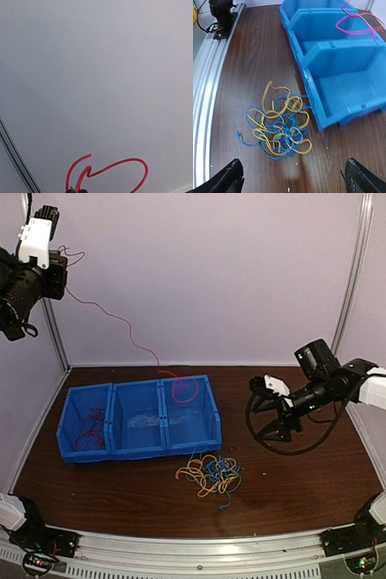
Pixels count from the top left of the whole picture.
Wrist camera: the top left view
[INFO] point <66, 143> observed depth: 24.2 inches
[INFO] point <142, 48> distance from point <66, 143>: 15.9 inches
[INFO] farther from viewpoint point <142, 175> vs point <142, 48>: point <142, 175>
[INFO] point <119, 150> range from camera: 24.7 inches
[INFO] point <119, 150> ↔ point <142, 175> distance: 6.1 inches
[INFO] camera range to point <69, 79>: 22.2 inches
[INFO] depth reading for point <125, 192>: 26.5 inches
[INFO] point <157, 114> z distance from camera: 23.7 inches
